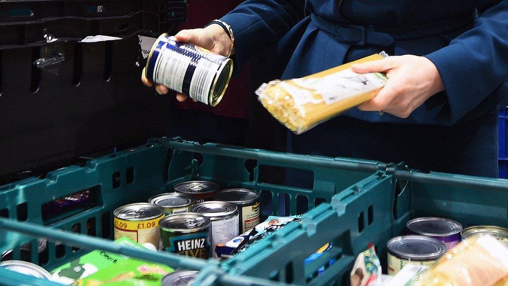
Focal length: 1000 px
Looking through the camera, the wristwatch is about 166 cm away.
The segment joining the green packaged food item at pixel [128, 274] and the wristwatch at pixel [226, 29] has a length of 54 cm.
Measured in 3D, the distance from the surface at [425, 21] to the clear plastic spaghetti packaging at pixel [319, 95] is 31 cm.
